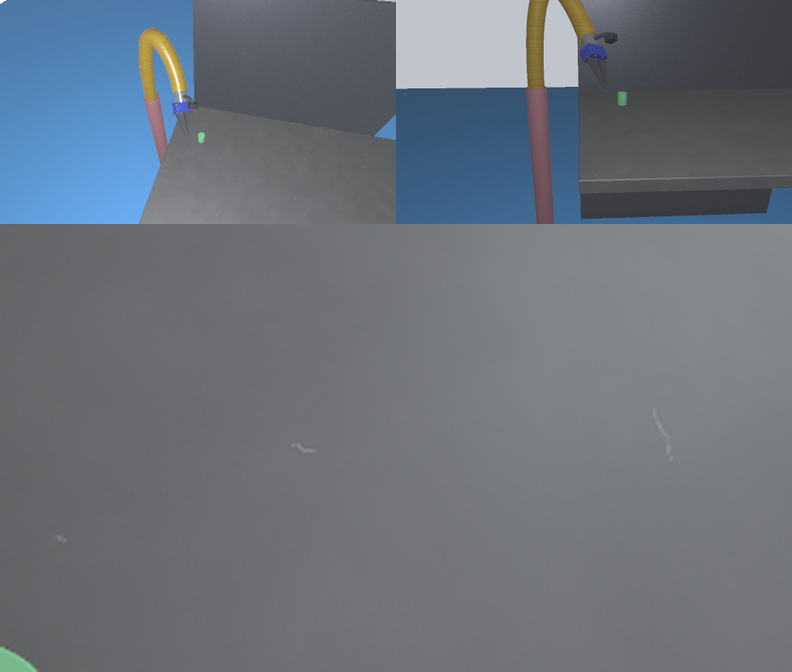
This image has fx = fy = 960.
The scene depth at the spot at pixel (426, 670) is 23.0 cm.
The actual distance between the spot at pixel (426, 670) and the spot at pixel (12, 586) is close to 9.8 cm.
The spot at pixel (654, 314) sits 30.2 cm from the camera.
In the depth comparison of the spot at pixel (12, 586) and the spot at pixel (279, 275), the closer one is the spot at pixel (12, 586).
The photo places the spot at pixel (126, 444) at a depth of 23.6 cm.
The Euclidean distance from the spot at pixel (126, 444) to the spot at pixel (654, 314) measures 16.6 cm.
